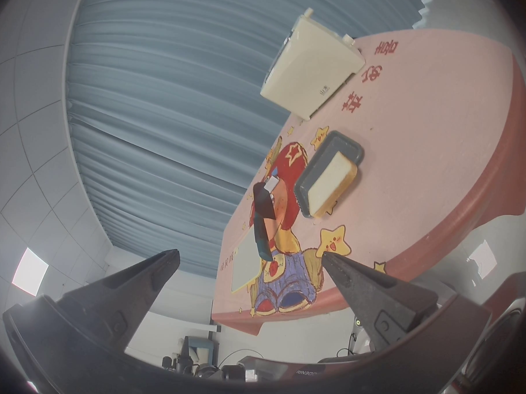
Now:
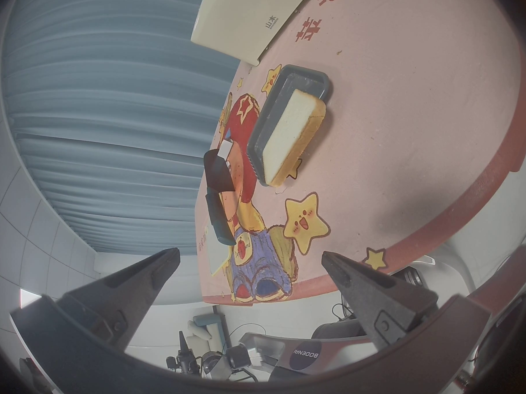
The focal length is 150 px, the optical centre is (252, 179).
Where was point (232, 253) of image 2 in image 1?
[262, 272]
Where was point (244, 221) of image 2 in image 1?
[280, 244]
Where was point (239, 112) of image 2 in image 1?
[288, 155]
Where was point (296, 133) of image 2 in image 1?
[336, 183]
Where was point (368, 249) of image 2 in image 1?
[375, 262]
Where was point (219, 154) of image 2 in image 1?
[265, 187]
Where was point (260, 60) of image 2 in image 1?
[311, 117]
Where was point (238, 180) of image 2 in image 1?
[280, 211]
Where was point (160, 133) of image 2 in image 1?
[207, 156]
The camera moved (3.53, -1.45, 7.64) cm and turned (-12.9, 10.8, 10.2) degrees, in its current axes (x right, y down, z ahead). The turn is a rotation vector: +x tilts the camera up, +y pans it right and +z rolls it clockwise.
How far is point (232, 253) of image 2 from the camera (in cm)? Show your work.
In image 1: (262, 272)
Lens distortion: too large to triangulate
Depth by eye ≈ 31.4 cm
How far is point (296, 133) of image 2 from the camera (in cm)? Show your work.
In image 1: (336, 183)
Lens distortion: too large to triangulate
Depth by eye ≈ 12.8 cm
